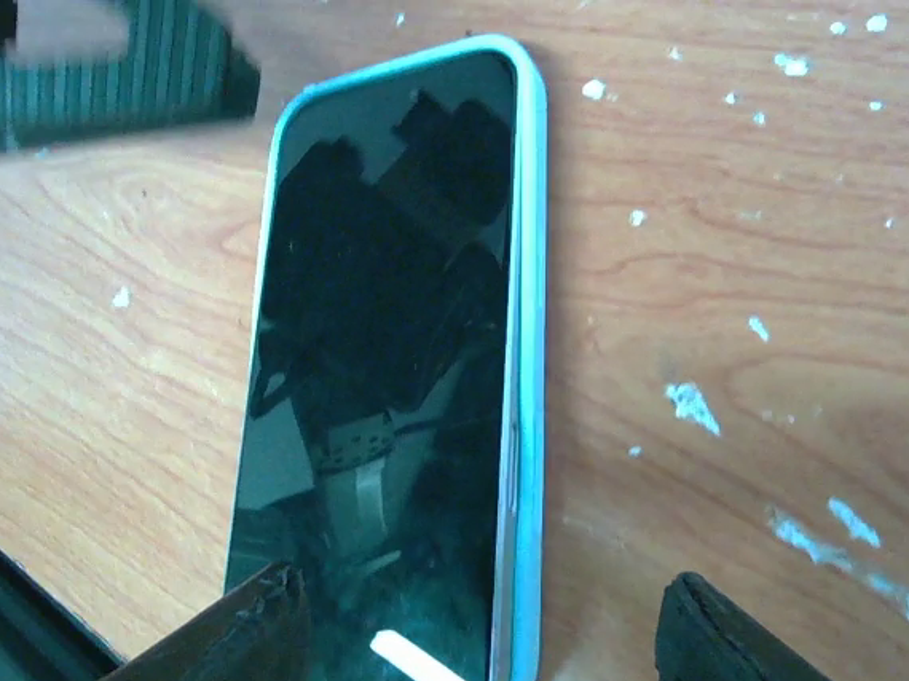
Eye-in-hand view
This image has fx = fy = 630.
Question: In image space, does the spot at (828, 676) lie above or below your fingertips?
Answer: below

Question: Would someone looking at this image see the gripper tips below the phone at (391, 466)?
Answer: yes

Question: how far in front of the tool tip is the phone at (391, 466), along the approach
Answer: 4.2 cm

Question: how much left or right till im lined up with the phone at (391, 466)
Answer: left 2.1 cm

